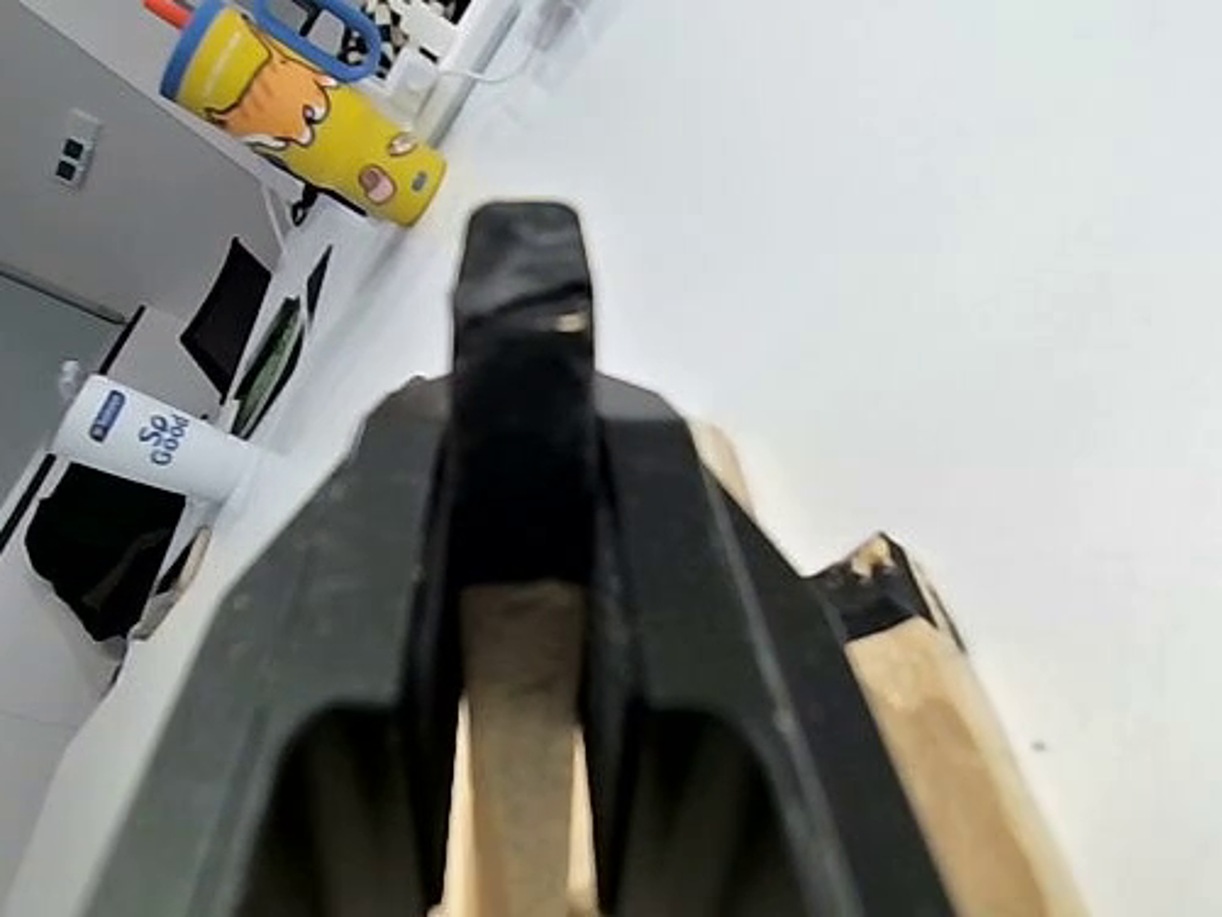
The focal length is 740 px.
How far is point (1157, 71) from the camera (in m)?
0.128
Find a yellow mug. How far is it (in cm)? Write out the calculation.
Location: (230, 74)
Edge pixels: (262, 152), (309, 61)
Size in pixels = √((309 - 262)² + (152 - 61)²) = 102 px
True size ≈ 7.6 cm
Depth = focal length × true size / size in pixels = 740 × 7.6 / 102 = 55.1 cm
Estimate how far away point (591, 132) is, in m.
0.351
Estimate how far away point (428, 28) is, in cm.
68.2
